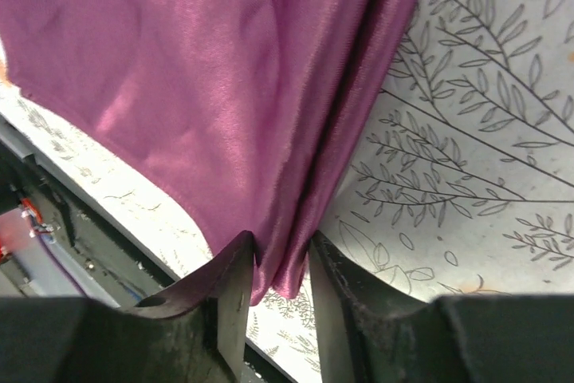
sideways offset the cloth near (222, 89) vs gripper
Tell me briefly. Close to 24 mm left.
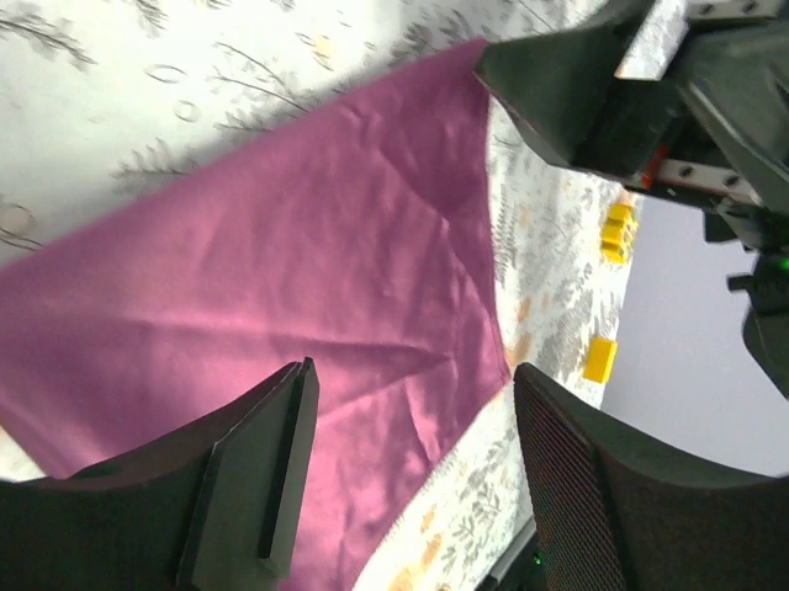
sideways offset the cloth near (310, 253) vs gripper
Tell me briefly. Close to 41 mm left.
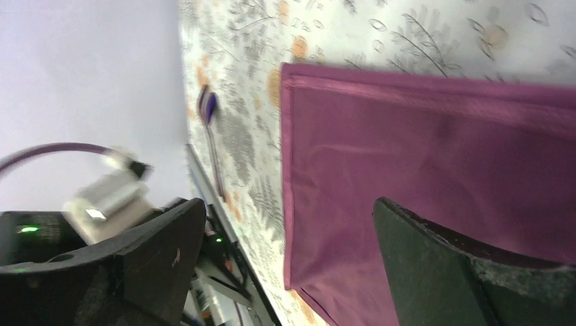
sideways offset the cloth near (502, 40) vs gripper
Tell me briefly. Close to 84 mm right.
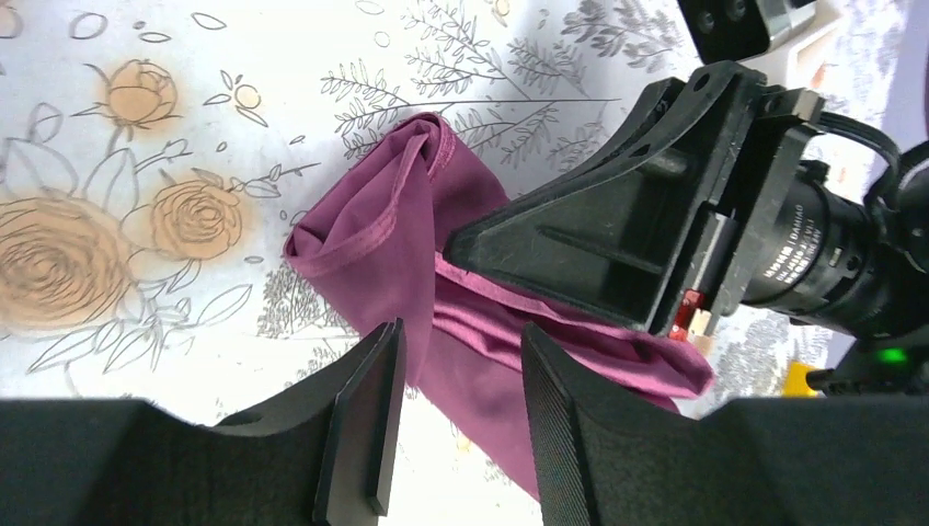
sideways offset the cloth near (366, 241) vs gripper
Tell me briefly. Close to 31 mm left.
